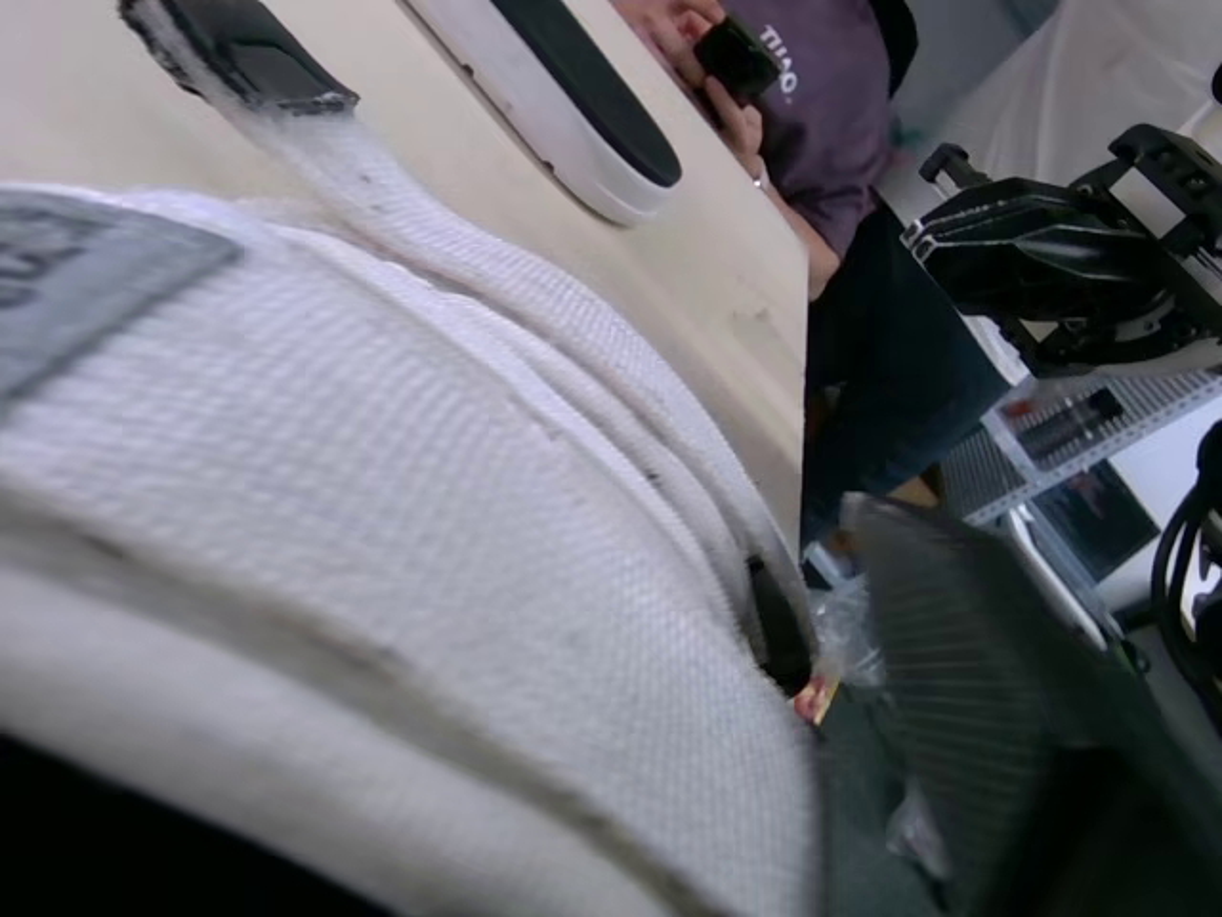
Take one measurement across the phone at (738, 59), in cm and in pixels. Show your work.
Physical size ≈ 5.5 cm
Edges: (719, 79), (759, 39)
Size in the image = sqrt((759 - 719)^2 + (79 - 39)^2) = 57 px
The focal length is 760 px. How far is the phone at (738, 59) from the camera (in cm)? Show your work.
Distance from the camera = focal length * physical size / size in the image = 760 * 5.5 / 57 = 73.3 cm
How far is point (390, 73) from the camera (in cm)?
24.2
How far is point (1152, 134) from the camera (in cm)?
20.9
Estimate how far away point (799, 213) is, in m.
1.010
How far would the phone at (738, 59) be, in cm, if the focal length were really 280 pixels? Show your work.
Distance from the camera = focal length * physical size / size in the image = 280 * 5.5 / 57 = 27.0 cm
